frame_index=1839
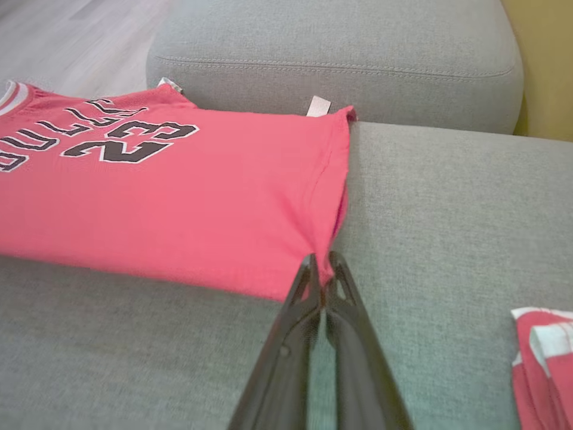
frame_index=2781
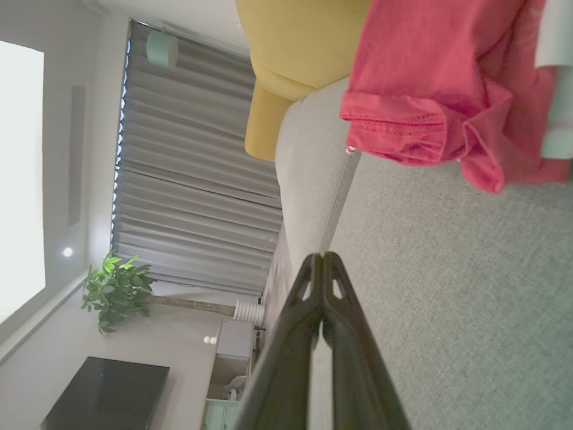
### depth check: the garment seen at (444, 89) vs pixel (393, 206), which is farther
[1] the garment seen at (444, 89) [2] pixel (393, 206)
2

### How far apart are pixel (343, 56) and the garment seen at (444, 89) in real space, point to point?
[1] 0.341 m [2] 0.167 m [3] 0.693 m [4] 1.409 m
3

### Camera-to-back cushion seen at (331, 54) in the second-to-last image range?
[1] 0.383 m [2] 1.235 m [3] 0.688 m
1

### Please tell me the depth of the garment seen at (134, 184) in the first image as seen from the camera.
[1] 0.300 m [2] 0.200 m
2

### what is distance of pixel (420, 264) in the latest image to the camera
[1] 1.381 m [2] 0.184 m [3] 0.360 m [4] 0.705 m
2

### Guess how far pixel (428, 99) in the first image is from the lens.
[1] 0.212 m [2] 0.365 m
2

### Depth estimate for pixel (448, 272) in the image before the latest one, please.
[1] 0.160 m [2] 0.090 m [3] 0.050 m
1

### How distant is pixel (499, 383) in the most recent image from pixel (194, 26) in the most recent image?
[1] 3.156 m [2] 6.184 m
1

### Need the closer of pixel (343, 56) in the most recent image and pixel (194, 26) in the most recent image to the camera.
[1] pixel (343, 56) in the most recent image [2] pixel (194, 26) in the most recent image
1

